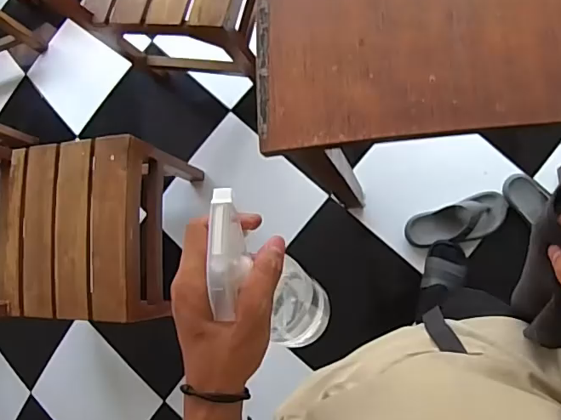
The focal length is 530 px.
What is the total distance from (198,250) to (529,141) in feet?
4.570

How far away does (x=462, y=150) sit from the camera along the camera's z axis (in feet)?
4.505

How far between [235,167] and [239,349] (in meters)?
1.170

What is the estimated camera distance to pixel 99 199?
1.123m

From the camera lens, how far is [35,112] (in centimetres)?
177.3

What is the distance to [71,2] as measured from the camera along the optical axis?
1.127m

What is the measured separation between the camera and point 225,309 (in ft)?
1.161

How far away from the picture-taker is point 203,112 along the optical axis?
5.422 feet

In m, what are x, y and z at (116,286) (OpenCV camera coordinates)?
(-0.358, 0.157, 1.081)

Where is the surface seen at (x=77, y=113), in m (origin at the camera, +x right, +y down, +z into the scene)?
(-0.723, -0.333, 1.727)

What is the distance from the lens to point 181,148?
163.2 cm

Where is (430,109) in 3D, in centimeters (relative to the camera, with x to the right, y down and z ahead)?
(17.9, -12.3, 61.0)

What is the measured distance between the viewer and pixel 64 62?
1.741m

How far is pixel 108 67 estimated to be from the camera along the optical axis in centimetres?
172.1
